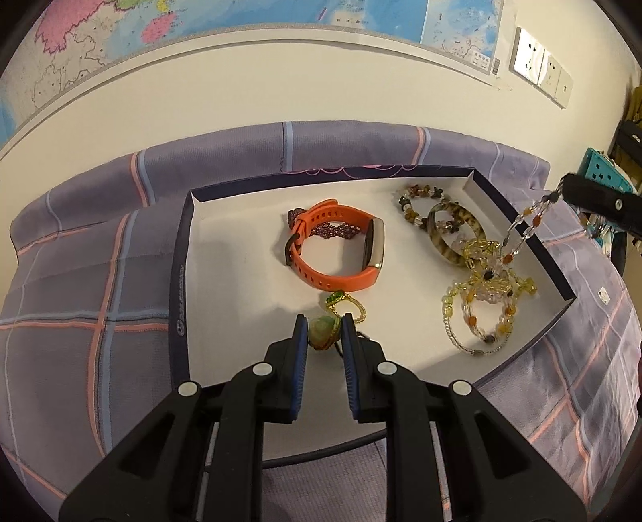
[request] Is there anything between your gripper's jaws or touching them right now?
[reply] A piece of jewellery with a greenish stone is at the tips of the jaws, though it's not clear whether they are gripping it.
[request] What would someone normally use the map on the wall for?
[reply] Looking up places and countries
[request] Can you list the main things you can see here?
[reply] Watch, bracelets, ring-like jewellery, tray, plaid cloth, map, wall sockets
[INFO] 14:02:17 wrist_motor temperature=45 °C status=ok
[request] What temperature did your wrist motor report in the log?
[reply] The wrist motor reported 45 °C.
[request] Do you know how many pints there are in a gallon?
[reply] Eight pints
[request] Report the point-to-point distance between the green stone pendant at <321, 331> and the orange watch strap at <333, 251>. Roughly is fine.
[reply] Somewhere around 70 mm.
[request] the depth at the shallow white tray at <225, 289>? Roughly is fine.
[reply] Around 150 mm.
